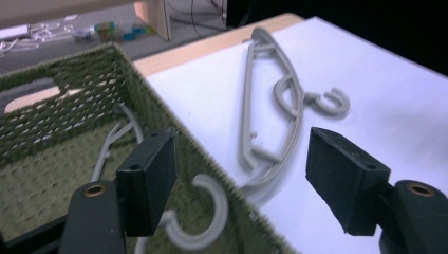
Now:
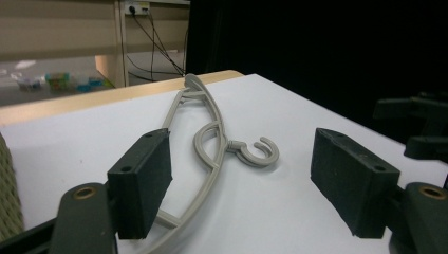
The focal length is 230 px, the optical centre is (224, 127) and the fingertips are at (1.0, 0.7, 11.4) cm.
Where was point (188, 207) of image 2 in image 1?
[284, 148]
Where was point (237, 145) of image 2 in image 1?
[312, 97]
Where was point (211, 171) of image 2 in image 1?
[294, 121]
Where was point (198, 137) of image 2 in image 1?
[277, 89]
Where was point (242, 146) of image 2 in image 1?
[317, 97]
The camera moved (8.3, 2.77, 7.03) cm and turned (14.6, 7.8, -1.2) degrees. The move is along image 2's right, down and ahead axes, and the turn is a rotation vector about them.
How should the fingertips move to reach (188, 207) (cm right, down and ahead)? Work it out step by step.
In image 1: (284, 148)
Lens distortion: small
With the camera's turn undone = (284, 148) rotated by (-14.6, -7.8, 1.2) degrees = (253, 210)
Parallax in x = 253 - 188 = 65 px
Pixels from centre = 253 - 224 = 29 px
Depth = (focal length * move right - pixels from centre * move ahead) / parallax = (230 * 8.3 - 29 * 7.03) / 65 = (1909 - 203.87) / 65 = 1705.13 / 65 = 26.2 cm
Right of the camera ≈ -4.1 cm
Down from the camera ≈ 9.3 cm
From the fingertips = (right, down, depth) - fingertips = (-4.1, 9.3, 26.2) - (1.0, 0.7, 11.4) = (-5.1, 8.6, 14.8) cm
Between the fingers? no
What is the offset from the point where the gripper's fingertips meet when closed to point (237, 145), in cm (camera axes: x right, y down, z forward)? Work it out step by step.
In image 1: (312, 97)
Lens distortion: small
With the camera's turn undone = (312, 97) rotated by (-14.6, -7.8, 1.2) degrees = (278, 157)
Parallax in x = 278 - 237 = 41 px
Pixels from centre = 278 - 224 = 54 px
Depth = (focal length * move right - pixels from centre * move ahead) / parallax = (230 * 8.3 - 54 * 7.03) / 41 = (1909 - 379.62) / 41 = 1529.38 / 41 = 37.3 cm
Right of the camera = (x - centre x) * depth / focal length = (237 - 224) * 37.3 / 230 = 2.1 cm
Down from the camera = (y - centre y) * depth / focal length = (145 - 127) * 37.3 / 230 = 2.9 cm
From the fingertips = (right, down, depth) - fingertips = (2.1, 2.9, 37.3) - (1.0, 0.7, 11.4) = (1.1, 2.2, 25.9) cm
Between the fingers? no
